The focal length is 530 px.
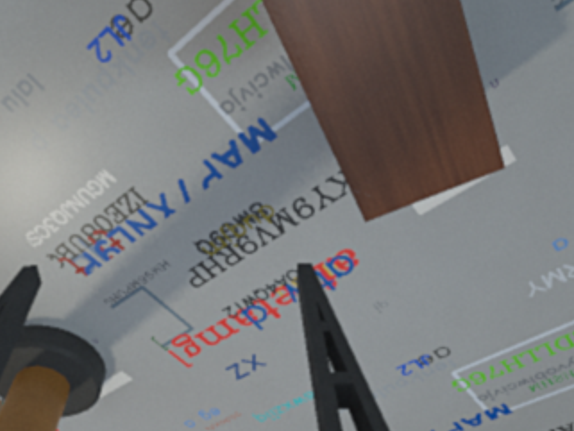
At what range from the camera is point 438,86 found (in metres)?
0.224

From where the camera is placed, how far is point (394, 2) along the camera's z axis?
8.08 inches

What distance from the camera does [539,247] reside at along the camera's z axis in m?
0.356

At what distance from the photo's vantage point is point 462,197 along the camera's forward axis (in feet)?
1.090

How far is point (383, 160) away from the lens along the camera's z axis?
0.790ft

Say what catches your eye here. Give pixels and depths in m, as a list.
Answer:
- block (371, 15): 0.207 m

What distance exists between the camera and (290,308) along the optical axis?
37.5 cm

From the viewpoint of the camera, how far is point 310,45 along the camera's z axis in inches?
8.31

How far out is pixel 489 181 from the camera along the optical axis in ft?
1.073
